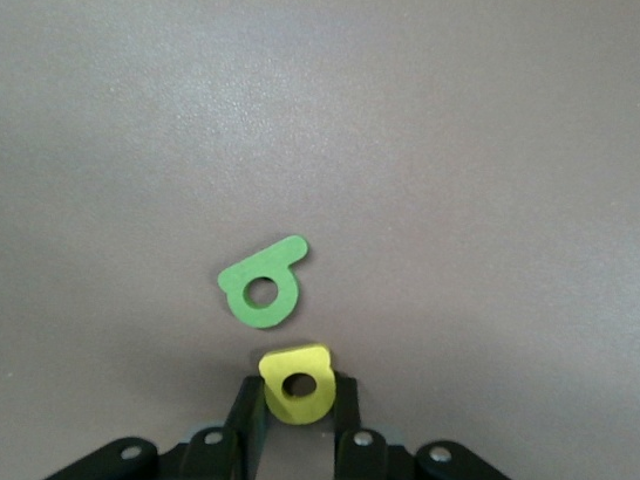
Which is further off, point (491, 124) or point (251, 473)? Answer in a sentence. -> Given point (491, 124) and point (251, 473), the farther one from the lens is point (491, 124).
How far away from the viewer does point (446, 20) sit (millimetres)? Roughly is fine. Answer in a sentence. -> In camera coordinates, point (446, 20) has a depth of 159 millimetres.
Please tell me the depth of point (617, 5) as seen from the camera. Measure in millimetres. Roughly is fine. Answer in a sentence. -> Looking through the camera, point (617, 5) is about 157 millimetres away.
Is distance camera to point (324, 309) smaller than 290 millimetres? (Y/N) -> Y
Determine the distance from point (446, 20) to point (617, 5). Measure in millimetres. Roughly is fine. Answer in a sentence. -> The direct distance between point (446, 20) and point (617, 5) works out to 61 millimetres.
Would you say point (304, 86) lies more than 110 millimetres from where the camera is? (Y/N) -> Y
